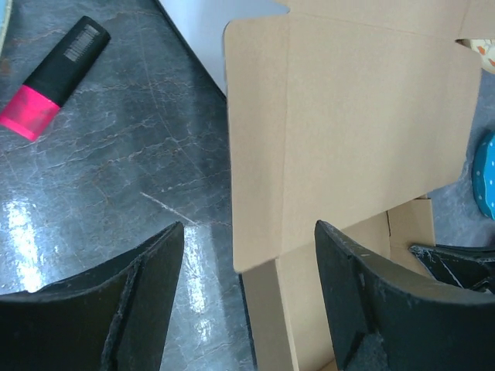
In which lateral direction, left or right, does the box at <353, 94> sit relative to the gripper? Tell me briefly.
The box at <353, 94> lies to the gripper's right.
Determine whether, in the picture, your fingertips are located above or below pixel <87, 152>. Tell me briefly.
The fingertips appear below pixel <87, 152> in the picture.
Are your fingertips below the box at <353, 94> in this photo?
Yes.
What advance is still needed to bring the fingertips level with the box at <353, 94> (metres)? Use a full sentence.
Along the gripper's pointing direction, the box at <353, 94> lies ahead of the fingertips by 0.124 metres.
